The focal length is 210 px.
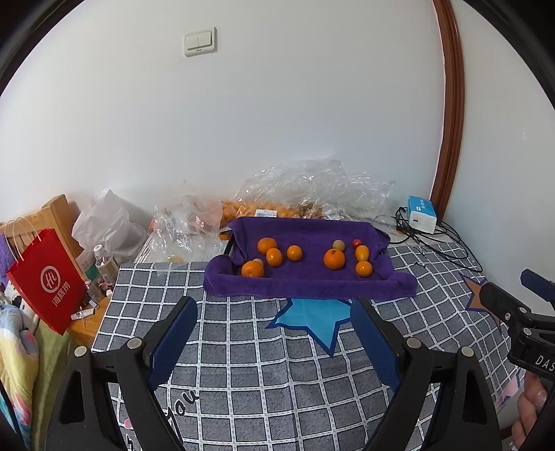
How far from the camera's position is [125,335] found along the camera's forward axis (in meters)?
0.268

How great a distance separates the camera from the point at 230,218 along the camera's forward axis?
1.840 ft

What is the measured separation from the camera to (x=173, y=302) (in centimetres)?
34.1

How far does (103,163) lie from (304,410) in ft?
2.768

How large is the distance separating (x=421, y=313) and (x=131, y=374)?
41.4cm

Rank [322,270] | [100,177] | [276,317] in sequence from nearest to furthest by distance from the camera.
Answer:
[276,317] → [322,270] → [100,177]

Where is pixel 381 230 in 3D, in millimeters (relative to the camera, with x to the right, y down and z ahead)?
(267, -25, 487)

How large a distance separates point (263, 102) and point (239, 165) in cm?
19.2

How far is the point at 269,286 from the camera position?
1.139ft

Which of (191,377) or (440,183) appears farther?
(440,183)

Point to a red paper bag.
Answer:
[47, 279]

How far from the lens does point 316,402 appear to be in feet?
0.684

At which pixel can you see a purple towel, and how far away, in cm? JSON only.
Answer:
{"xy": [305, 283], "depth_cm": 34.0}

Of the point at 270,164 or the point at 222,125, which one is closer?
the point at 222,125

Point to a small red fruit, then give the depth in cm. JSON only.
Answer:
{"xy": [356, 243], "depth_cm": 45.2}

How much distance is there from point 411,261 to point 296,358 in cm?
34.3

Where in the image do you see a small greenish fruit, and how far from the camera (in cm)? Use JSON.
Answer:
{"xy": [338, 245], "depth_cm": 44.1}

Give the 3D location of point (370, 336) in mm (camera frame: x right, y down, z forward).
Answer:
(44, 44, 84)

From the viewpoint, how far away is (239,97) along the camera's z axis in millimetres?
470

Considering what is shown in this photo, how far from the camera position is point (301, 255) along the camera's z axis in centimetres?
44.4

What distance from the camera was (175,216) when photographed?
1.538 ft
